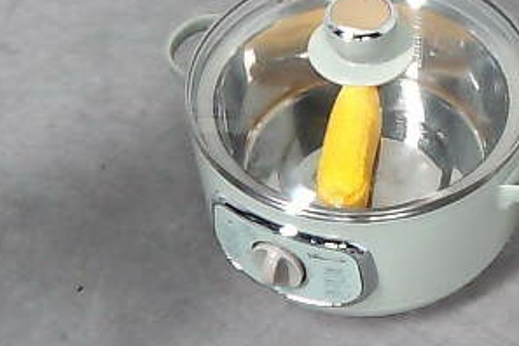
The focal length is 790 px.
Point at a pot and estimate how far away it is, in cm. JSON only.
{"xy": [366, 193], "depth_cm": 56.3}
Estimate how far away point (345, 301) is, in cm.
52.7
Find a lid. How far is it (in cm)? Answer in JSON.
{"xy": [360, 39], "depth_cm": 47.1}
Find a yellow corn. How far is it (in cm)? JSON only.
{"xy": [350, 147], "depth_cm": 56.3}
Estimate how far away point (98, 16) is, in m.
0.77
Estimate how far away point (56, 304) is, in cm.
60.0
